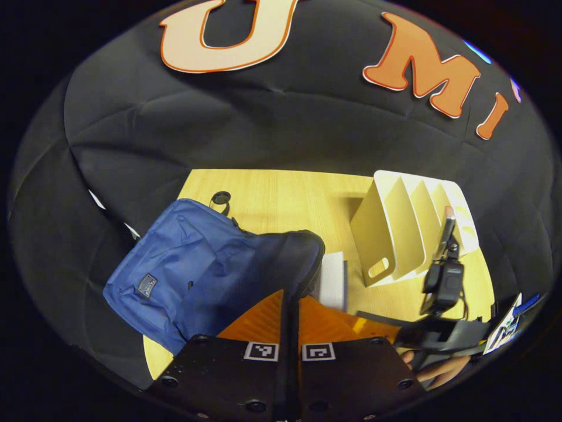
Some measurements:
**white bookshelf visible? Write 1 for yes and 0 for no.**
1

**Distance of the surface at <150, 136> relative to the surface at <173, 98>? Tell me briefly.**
They're about 15.9cm apart.

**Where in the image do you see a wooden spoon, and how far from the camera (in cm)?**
I can't spot any wooden spoon.

